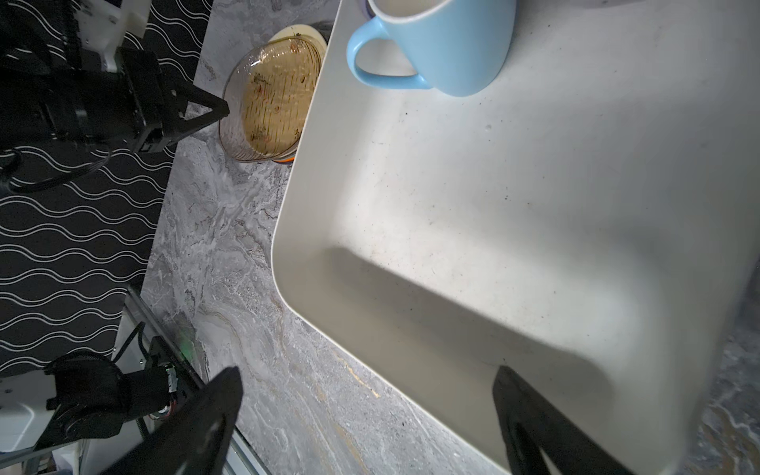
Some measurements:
To line the gripper up with the light-blue mug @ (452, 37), it should move 0.054 m right and 0.113 m up.
Looking through the camera, the light-blue mug is about 0.160 m away.
